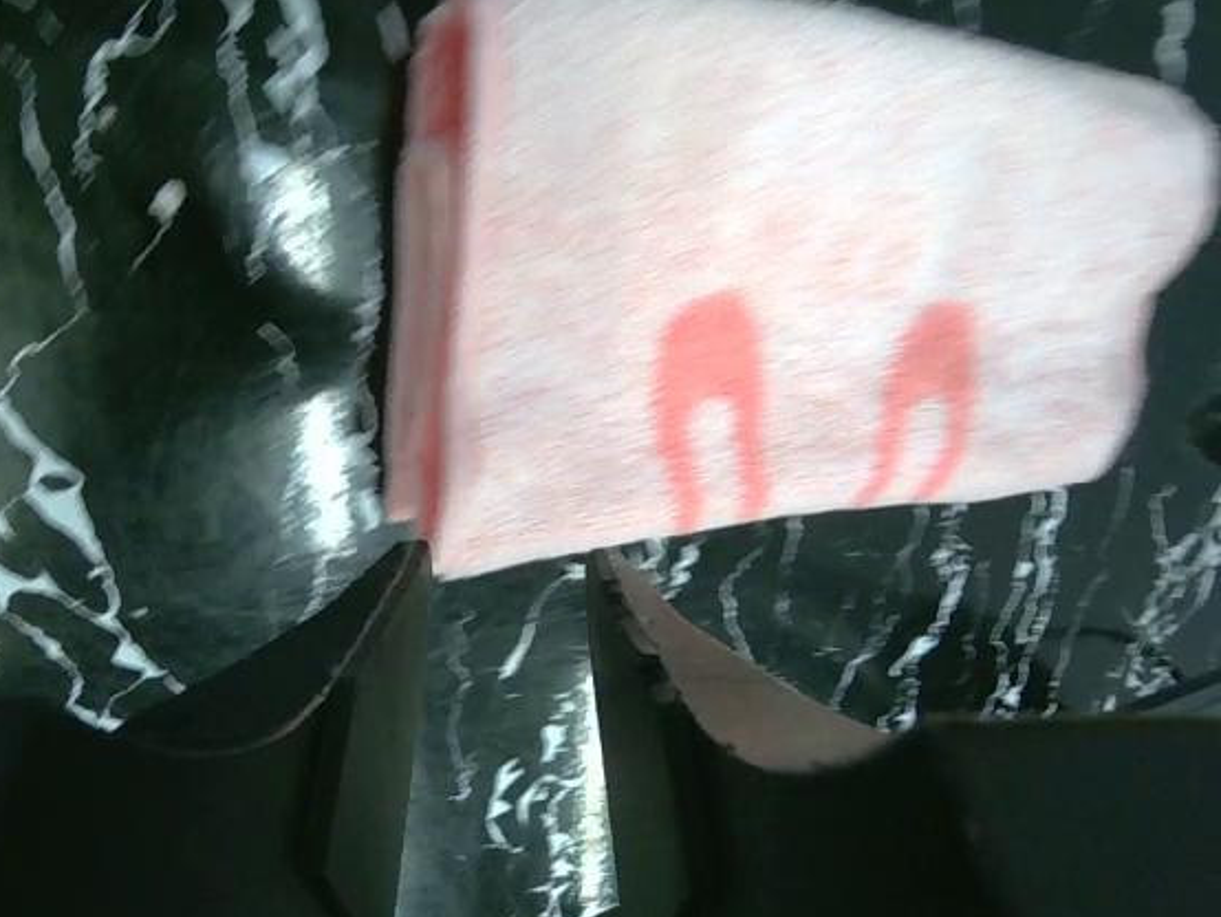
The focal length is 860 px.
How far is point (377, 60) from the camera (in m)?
0.182
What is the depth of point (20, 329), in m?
0.172
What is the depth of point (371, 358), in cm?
20.5
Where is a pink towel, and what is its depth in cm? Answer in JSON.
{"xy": [752, 254], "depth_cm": 21.1}
